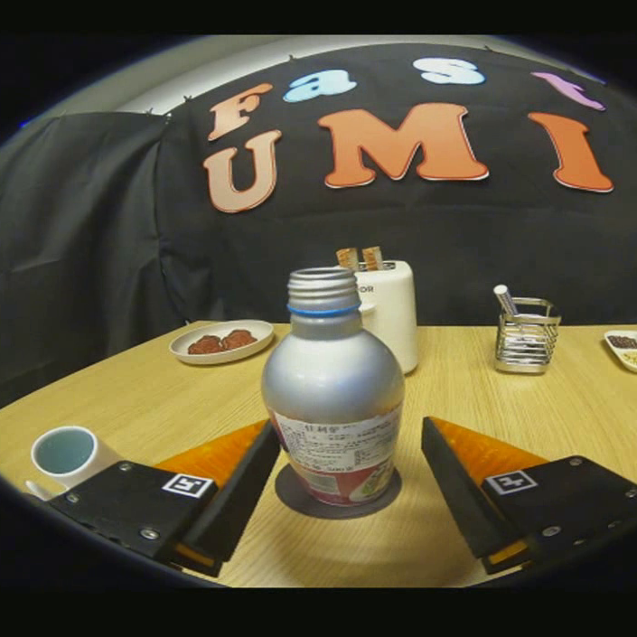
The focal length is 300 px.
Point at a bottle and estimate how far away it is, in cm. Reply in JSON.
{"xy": [334, 392], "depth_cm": 12.1}
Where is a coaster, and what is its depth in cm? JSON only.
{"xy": [296, 498], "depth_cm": 19.2}
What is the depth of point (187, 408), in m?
0.344
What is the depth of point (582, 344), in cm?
38.0
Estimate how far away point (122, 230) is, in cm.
68.8
